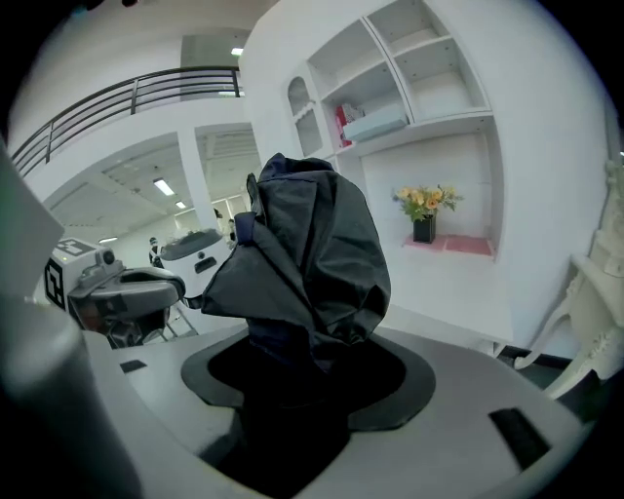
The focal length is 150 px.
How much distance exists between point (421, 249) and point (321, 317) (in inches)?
26.79

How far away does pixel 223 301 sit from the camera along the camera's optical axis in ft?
0.215

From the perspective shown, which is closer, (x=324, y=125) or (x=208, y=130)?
(x=324, y=125)

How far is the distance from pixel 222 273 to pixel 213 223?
181.5 centimetres

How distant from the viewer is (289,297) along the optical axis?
71mm

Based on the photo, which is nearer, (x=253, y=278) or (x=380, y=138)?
(x=253, y=278)

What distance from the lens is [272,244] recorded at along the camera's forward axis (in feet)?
0.250

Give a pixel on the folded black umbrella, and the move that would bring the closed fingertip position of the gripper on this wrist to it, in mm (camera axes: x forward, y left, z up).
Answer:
[304,248], offset (-29, -4, 54)

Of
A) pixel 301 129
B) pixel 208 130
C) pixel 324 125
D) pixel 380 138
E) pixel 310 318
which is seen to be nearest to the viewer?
pixel 310 318

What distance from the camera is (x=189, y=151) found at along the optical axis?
1213 mm

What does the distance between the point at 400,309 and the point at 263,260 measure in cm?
41.4

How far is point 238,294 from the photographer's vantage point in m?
0.067

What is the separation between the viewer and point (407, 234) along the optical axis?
0.750 meters

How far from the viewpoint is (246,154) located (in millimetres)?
2671

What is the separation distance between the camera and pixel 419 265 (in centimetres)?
47.1

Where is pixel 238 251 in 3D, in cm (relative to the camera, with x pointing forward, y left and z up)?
(7.8, 4.1, -0.1)

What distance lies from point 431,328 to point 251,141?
3242 mm

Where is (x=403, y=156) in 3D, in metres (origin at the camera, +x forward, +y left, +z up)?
(0.625, -0.484, 0.494)
